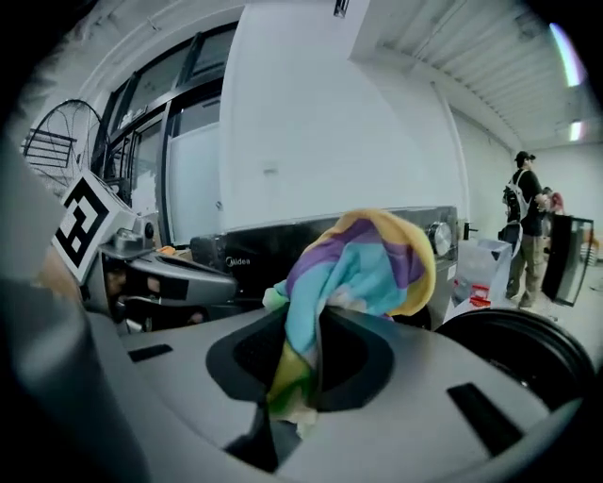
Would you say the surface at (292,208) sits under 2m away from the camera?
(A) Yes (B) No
A
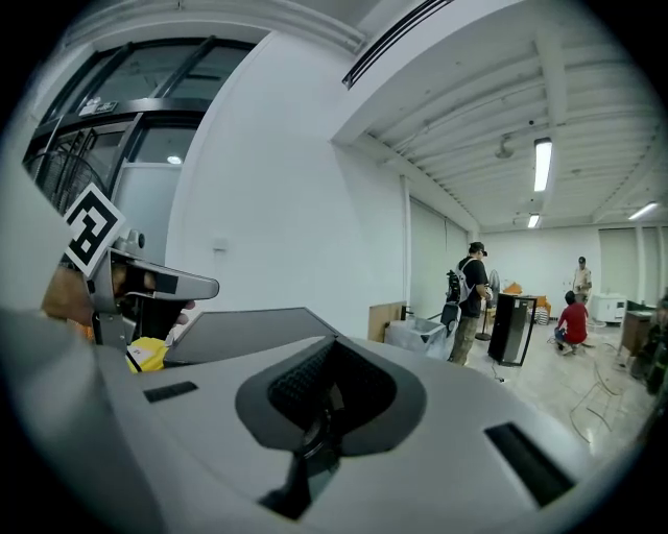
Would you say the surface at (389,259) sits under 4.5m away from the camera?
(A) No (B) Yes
B
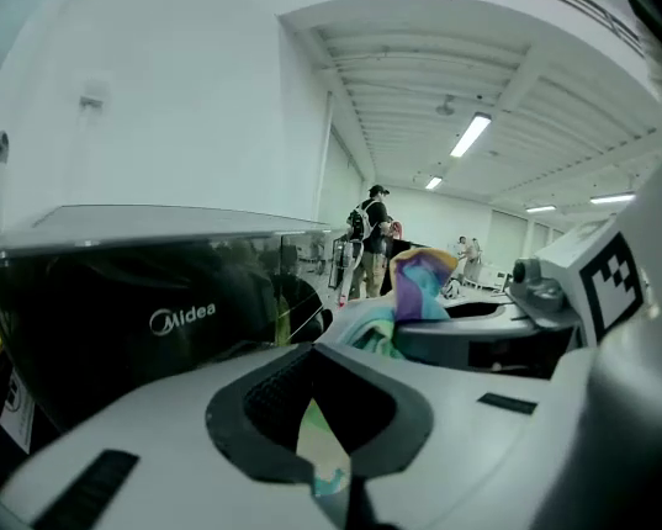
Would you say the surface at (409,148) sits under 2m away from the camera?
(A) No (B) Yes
A
